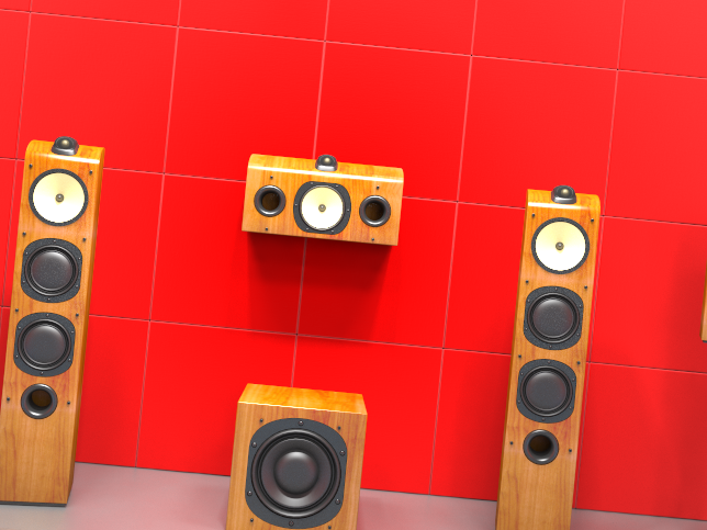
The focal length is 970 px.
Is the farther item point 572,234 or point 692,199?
point 692,199

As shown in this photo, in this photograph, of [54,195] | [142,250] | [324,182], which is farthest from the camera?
[142,250]

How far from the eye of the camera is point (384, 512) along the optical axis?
3.05m

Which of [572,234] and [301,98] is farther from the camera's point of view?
[301,98]

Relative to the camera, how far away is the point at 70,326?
2.74 metres

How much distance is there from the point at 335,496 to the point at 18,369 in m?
0.95

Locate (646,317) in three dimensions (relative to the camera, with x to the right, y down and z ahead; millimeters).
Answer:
(993, 178, 3335)

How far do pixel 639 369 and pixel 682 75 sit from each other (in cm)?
101

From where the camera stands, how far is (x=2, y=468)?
2.72 metres

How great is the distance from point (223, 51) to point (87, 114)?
51 centimetres

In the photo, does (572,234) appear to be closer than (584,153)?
Yes

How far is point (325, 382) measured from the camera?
330 centimetres

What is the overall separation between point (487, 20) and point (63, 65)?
1445 millimetres

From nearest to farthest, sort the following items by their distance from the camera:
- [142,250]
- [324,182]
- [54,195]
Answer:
1. [54,195]
2. [324,182]
3. [142,250]

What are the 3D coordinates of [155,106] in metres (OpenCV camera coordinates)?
(-0.67, -0.53, 3.27)

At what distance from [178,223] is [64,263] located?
0.61 metres

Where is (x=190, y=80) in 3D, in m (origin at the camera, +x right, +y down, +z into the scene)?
(-0.55, -0.62, 3.27)

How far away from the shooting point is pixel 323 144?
3.29m

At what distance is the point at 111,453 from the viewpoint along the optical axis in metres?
3.29

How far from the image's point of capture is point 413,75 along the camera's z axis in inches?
130

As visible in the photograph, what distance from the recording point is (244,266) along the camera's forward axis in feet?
10.8

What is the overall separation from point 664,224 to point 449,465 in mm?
1098

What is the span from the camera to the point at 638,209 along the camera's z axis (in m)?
3.33
